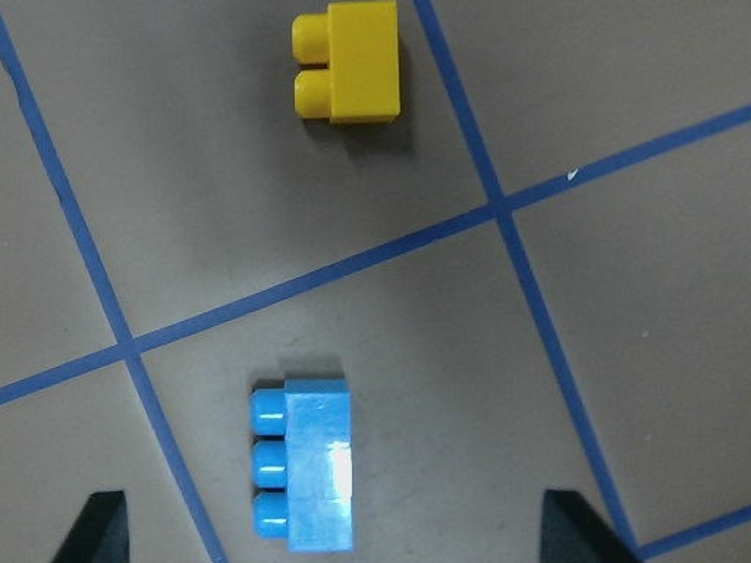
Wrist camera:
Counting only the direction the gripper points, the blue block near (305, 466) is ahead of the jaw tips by 22.2 cm.
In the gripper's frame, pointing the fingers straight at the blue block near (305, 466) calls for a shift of 0.2 cm to the left and 8.7 cm down.
